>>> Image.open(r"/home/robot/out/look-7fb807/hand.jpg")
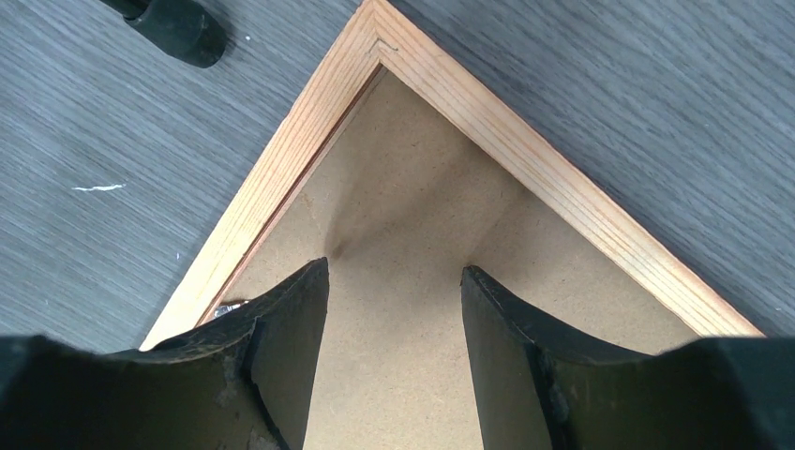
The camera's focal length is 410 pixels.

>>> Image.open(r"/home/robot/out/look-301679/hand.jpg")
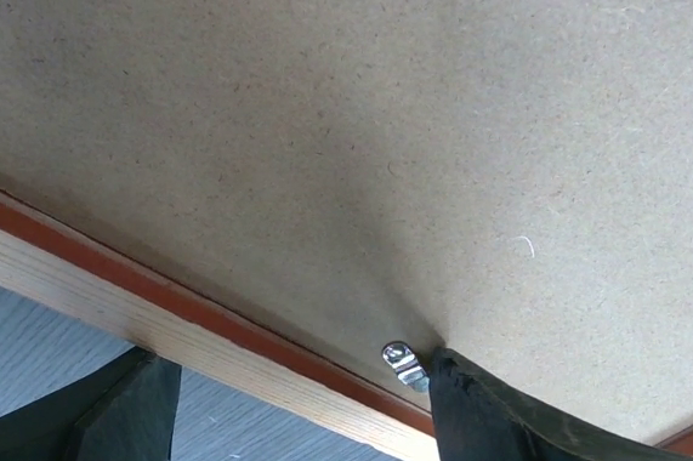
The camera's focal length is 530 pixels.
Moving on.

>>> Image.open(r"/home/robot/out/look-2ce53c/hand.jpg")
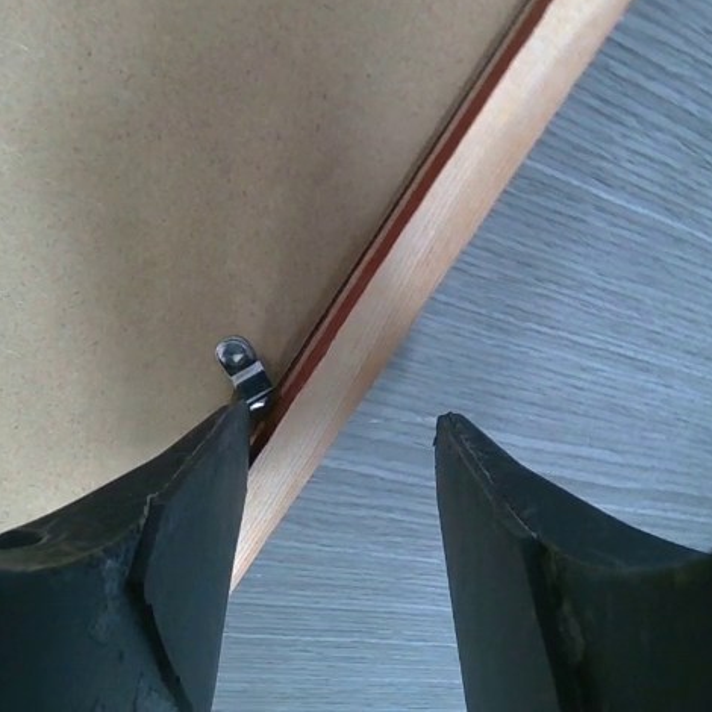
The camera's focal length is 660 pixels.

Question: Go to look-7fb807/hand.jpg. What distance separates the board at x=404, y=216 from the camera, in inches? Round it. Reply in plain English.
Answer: Estimated at 6 inches.

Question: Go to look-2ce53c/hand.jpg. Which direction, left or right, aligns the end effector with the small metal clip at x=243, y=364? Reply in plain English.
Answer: Left, judging by the image.

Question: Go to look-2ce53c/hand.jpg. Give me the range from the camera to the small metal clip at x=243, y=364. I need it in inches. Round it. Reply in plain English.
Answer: Close to 6 inches.

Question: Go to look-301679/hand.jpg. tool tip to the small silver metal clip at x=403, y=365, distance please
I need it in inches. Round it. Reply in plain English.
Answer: The fingertips are 1 inch from the small silver metal clip at x=403, y=365.

